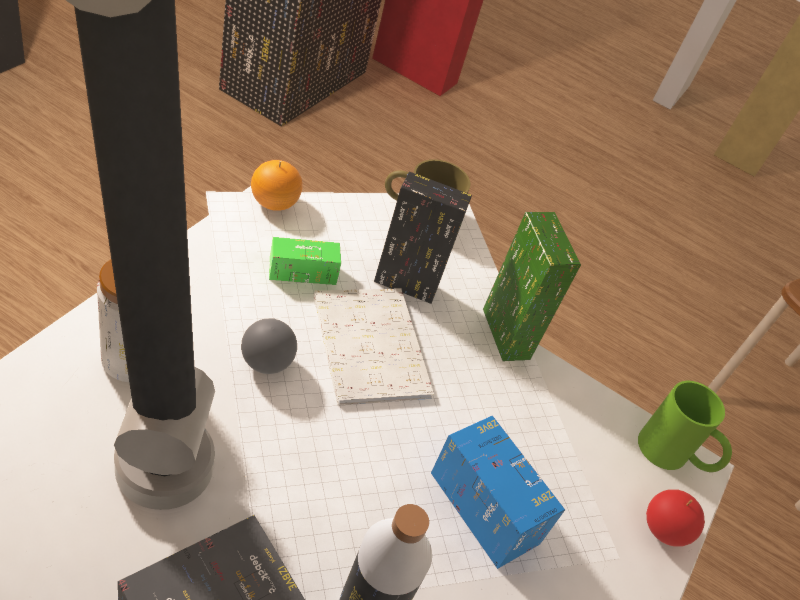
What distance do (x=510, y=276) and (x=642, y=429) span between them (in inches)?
10.15

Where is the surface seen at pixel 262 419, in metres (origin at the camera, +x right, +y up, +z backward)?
(-0.159, -0.138, -0.973)

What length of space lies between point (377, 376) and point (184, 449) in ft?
0.99

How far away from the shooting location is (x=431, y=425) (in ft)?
3.35

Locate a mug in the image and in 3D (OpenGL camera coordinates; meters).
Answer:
[682,434], at (0.337, -0.160, -1.004)

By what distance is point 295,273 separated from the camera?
111.7 cm

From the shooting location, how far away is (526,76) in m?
3.45

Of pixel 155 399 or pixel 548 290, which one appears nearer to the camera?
pixel 155 399

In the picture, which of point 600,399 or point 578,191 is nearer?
point 600,399

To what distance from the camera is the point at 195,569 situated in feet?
2.60

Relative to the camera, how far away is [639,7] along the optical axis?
4.13m

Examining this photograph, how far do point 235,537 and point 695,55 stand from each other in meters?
3.10

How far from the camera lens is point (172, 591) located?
773 millimetres

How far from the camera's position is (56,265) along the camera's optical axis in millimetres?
2243

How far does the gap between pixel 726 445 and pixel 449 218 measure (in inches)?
16.84

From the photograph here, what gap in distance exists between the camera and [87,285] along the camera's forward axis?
2.22 m

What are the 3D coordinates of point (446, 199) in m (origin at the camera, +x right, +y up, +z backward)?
(0.058, 0.125, -1.043)

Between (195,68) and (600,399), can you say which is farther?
(195,68)
